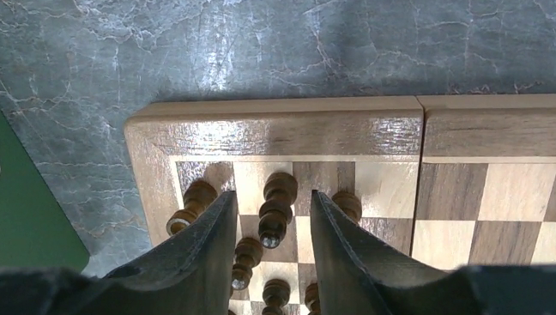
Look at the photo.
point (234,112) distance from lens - 17.6 cm
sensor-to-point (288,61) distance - 18.3 cm
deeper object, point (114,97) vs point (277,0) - Point (114,97)
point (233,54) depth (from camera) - 18.5 cm
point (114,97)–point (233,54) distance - 7.3 cm
